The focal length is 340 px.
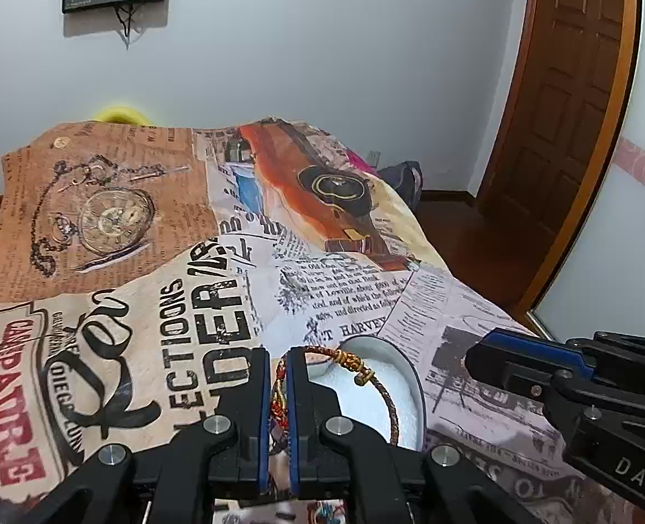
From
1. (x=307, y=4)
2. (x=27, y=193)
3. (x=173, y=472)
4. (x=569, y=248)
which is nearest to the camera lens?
(x=173, y=472)

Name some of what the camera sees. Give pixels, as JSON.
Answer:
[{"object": "red braided bracelet", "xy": [382, 386]}]

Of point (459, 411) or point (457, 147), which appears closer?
point (459, 411)

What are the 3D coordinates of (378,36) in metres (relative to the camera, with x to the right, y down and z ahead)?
(0.290, -1.029, 1.306)

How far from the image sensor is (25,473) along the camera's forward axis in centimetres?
12.6

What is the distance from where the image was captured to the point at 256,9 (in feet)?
3.441

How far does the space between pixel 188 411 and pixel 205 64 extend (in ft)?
4.331

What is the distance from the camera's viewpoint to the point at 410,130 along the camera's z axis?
5.604ft

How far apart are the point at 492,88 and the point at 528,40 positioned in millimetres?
422

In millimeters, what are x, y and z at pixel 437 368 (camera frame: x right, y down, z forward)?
(96, 85, 260)

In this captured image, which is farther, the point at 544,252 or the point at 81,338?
the point at 544,252

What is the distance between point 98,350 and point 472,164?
2.295 metres

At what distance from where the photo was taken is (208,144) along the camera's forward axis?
705mm

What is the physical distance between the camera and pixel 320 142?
0.741 m

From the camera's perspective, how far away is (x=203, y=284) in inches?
10.98

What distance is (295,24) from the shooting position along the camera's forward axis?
114.7 cm

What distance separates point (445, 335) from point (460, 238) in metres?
1.661

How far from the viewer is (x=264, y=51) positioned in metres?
1.174
